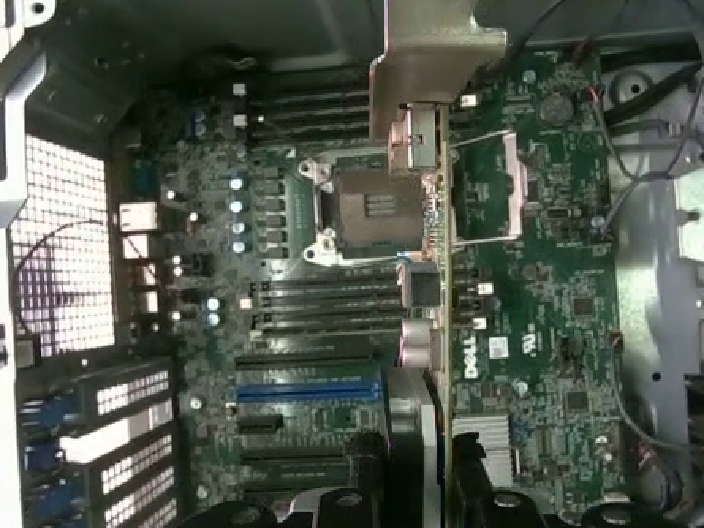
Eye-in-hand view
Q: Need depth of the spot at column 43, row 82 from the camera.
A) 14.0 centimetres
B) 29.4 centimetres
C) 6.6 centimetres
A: B
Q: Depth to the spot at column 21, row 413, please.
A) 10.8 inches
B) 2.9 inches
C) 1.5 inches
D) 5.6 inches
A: A
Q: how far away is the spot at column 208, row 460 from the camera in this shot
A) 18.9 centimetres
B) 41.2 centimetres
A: B
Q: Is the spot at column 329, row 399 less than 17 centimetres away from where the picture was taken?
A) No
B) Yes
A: A
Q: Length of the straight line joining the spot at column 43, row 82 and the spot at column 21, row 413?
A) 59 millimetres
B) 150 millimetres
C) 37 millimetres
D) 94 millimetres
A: B
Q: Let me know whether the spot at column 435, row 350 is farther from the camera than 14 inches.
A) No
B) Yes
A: A
